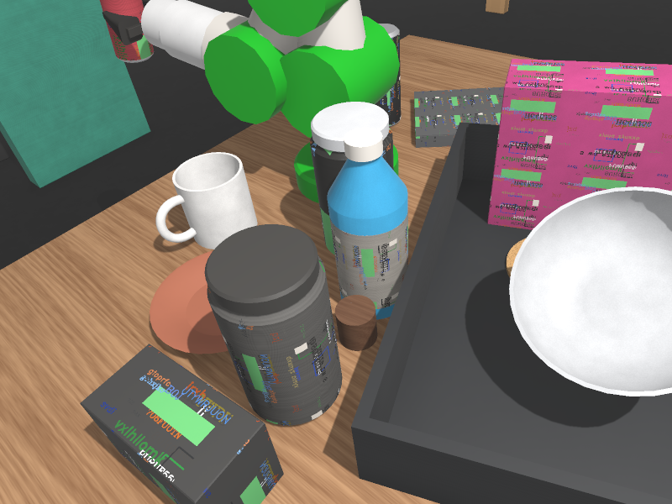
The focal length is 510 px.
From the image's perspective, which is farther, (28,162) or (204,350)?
(28,162)

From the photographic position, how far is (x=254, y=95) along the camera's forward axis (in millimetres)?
558

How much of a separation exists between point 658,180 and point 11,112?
2011 mm

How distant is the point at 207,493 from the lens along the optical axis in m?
0.307

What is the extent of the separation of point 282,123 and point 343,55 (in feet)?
0.963

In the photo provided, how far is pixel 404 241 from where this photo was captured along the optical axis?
17.36 inches

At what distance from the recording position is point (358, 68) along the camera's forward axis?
0.525 metres

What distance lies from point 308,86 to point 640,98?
30.6cm

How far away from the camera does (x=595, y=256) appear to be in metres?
0.400

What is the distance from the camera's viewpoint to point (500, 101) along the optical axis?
74.0cm

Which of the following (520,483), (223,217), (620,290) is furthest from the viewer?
(223,217)

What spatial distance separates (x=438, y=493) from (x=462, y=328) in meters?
0.157

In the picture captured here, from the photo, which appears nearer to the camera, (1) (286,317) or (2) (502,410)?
(1) (286,317)

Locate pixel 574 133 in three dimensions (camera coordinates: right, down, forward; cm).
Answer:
(21.7, -10.8, 46.3)

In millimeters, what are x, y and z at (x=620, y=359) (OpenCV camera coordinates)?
(202, 77, 363)

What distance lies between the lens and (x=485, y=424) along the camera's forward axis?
0.393 meters

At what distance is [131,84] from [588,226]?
2.093m

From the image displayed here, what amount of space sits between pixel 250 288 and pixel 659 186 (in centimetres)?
39.1

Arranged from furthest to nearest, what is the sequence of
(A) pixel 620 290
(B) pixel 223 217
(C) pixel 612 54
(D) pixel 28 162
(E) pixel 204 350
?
(C) pixel 612 54 → (D) pixel 28 162 → (B) pixel 223 217 → (E) pixel 204 350 → (A) pixel 620 290

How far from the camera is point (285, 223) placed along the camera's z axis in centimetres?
60.9

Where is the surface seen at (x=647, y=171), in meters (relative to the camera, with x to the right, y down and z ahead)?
(0.283, -0.073, 0.465)

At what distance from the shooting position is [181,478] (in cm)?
31.1

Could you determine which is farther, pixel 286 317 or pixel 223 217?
pixel 223 217
